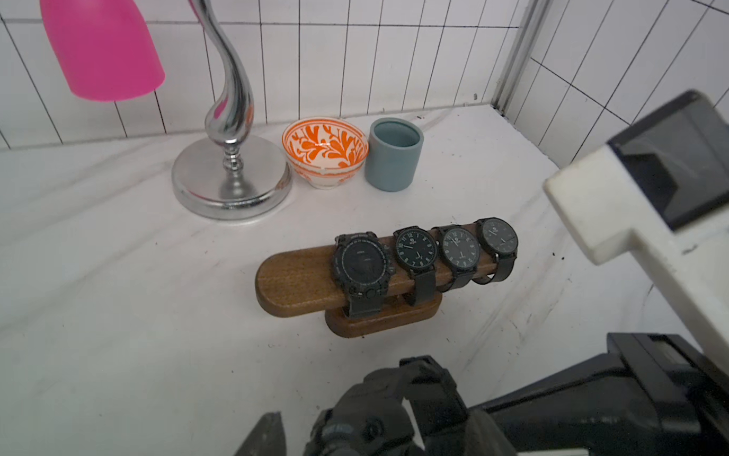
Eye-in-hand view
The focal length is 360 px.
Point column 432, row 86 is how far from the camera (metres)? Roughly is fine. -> 0.71
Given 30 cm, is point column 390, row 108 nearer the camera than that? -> No.
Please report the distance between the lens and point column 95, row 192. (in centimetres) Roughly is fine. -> 42
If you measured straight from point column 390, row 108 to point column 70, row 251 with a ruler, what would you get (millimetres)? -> 546
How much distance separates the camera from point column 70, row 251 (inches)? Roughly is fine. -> 14
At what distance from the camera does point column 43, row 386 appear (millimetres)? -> 286
